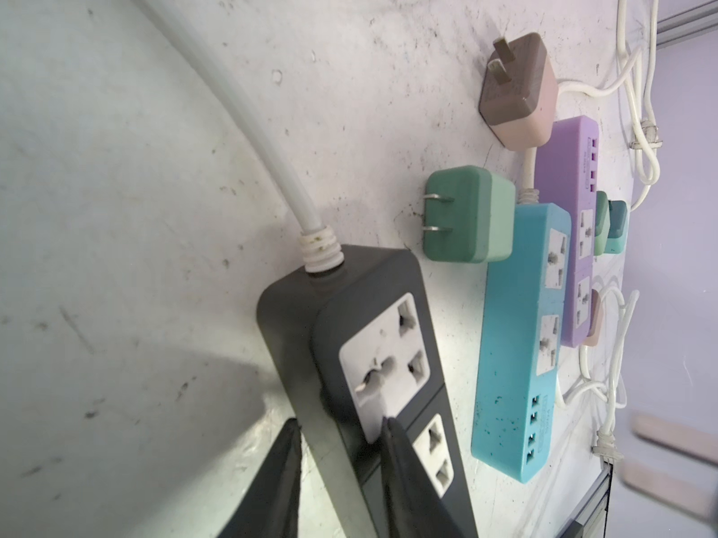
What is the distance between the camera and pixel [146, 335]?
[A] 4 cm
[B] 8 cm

[B]

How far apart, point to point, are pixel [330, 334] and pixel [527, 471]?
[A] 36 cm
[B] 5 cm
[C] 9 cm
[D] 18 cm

[D]

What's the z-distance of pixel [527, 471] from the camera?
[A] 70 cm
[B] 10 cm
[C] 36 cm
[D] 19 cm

[D]

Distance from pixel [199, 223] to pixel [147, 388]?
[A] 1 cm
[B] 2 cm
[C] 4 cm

[C]

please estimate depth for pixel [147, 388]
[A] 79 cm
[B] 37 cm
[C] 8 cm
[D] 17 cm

[C]

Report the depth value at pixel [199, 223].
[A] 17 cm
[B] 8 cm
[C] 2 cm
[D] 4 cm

[B]

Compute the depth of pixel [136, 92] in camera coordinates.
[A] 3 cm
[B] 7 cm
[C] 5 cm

[B]

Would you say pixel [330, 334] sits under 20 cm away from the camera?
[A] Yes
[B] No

[A]

